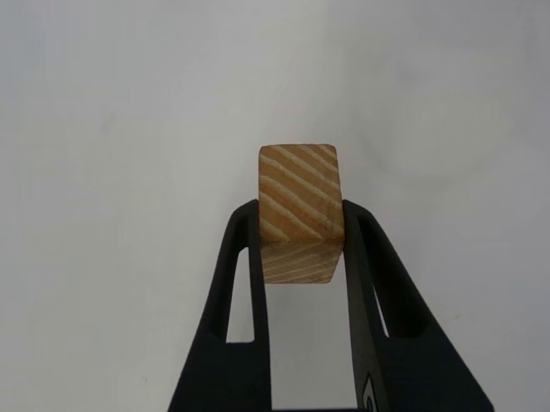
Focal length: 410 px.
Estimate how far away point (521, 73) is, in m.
0.261
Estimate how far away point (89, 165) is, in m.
0.276
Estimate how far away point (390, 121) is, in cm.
26.8
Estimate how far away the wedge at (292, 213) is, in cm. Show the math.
Actual size ~ 2.5 cm
Opposite edges: (259, 215), (342, 212)
Size in pixels = sqrt((342 - 259)**2 + (215 - 212)**2) = 83 px
Depth = focal length * actual size / size in pixels = 410 * 2.5 / 83 = 12.3 cm
